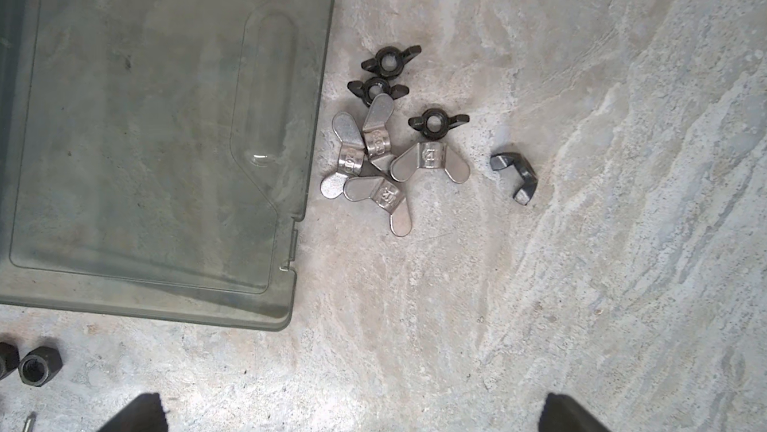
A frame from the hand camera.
Prompt: After a forward step of 20cm, would the gripper's fingertips sit beyond the thin screw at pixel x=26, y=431?
Response: yes

Prompt: Would the fingertips undershoot the black nut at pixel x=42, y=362 if the gripper advanced 8cm?
Response: yes

Prompt: Are my jaws positioned on the left of the thin screw?
Response: no

